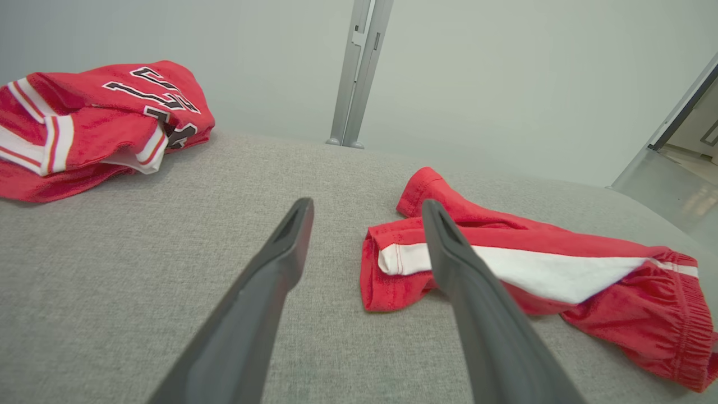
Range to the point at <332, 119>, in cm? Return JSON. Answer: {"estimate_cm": 68.6}
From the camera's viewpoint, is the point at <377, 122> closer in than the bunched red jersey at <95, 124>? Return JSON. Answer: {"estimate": false}
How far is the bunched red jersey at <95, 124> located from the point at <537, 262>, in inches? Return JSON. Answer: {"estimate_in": 14.8}
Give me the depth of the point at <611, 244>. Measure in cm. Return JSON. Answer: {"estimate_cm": 22.4}
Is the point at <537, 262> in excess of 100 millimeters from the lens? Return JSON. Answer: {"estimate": true}
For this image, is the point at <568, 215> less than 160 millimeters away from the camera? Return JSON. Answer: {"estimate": false}
